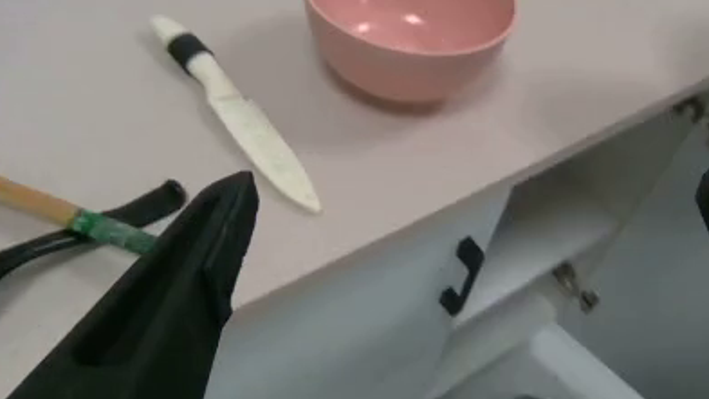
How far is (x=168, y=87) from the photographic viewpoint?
415mm

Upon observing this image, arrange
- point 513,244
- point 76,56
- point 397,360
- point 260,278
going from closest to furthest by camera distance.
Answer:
point 260,278
point 76,56
point 397,360
point 513,244

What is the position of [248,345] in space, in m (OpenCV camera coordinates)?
(-0.064, 0.090, 0.372)

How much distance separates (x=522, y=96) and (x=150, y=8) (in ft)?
0.928

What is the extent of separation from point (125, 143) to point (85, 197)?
0.145 ft

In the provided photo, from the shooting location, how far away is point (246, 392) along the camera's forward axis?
42.8 centimetres

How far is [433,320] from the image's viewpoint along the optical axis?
56.9cm

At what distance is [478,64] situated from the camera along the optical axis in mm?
369

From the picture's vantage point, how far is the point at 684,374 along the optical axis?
34.90 inches

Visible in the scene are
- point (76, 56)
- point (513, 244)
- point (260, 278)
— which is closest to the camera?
point (260, 278)

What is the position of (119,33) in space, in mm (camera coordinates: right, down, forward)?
(-161, -115, 446)

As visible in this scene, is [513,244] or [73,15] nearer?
[73,15]

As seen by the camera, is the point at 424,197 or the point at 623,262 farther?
the point at 623,262

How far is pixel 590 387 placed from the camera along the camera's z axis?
1088mm

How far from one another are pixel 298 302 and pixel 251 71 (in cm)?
16.9

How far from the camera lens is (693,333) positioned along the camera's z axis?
837 mm

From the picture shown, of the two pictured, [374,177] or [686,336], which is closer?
[374,177]

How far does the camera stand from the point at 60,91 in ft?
1.328

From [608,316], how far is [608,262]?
119mm

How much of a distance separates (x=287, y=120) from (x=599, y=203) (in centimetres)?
60.8

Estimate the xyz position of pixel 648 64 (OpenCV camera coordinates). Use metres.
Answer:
(0.252, -0.117, 0.483)

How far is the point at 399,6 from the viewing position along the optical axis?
0.460m

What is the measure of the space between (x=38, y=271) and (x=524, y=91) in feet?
1.100
